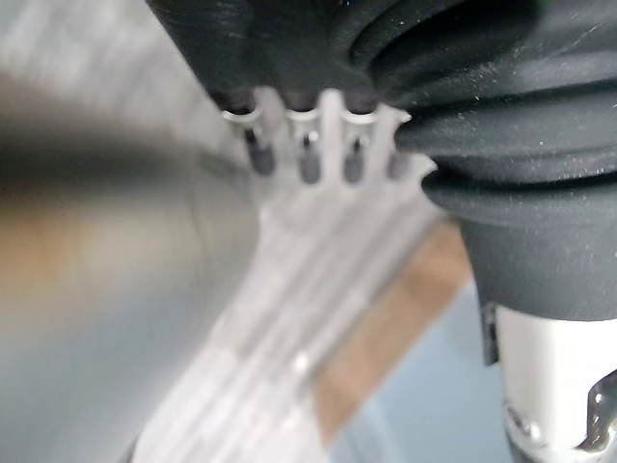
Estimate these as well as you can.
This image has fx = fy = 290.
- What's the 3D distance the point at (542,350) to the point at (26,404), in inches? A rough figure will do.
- Approx. 6 in
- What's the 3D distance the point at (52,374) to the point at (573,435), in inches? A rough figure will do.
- Approx. 6 in
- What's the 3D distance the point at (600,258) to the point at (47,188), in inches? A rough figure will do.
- Approx. 6 in
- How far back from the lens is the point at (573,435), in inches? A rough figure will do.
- Approx. 3 in
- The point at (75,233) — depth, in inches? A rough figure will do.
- Approx. 4 in
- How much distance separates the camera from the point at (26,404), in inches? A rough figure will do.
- Approx. 3 in
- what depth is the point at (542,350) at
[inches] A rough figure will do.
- Approx. 3 in
